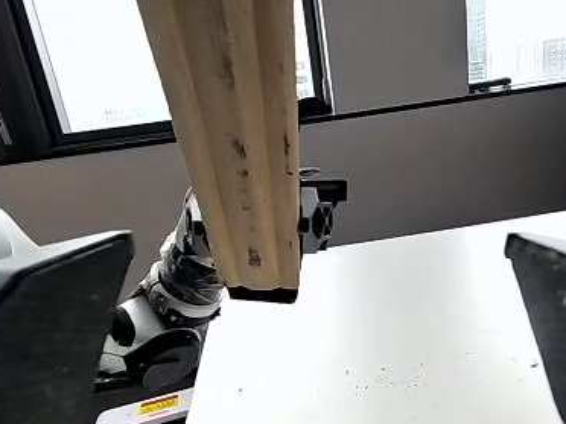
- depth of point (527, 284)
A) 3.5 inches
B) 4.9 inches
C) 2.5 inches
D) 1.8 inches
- A
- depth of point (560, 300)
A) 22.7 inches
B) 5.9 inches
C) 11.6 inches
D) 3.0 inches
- D
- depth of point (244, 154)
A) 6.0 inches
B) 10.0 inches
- A
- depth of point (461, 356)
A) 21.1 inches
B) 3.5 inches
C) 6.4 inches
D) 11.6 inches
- A
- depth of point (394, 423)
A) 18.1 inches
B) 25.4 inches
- A
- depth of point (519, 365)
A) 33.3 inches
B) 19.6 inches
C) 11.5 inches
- B
